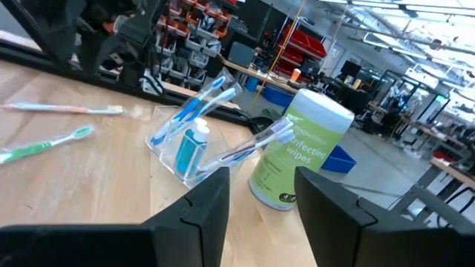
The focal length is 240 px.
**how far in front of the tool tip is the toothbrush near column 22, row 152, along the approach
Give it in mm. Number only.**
189

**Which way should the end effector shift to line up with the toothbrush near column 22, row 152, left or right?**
left

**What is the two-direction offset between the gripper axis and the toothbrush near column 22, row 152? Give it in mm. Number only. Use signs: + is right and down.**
(-297, 76)

